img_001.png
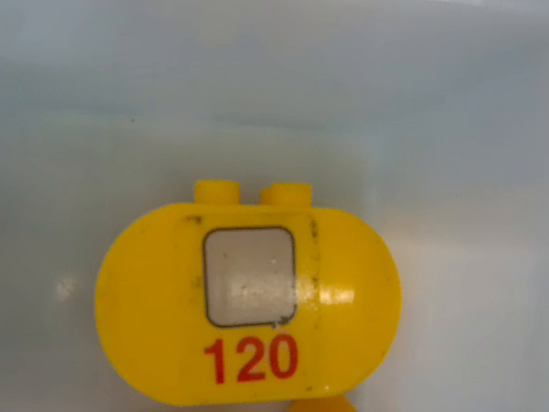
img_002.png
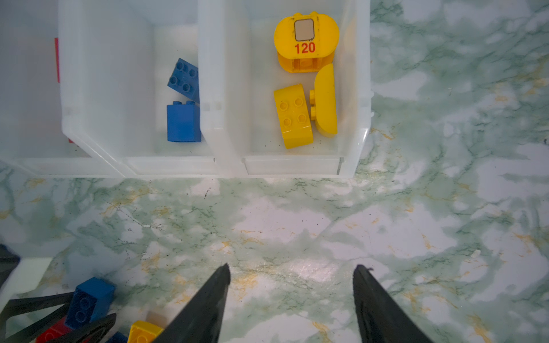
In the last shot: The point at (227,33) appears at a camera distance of 15.7 cm.
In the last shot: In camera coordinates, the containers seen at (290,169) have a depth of 18.7 cm.
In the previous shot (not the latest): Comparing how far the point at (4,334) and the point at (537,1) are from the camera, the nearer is the point at (537,1).
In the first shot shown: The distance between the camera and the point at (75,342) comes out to 13.1 cm.
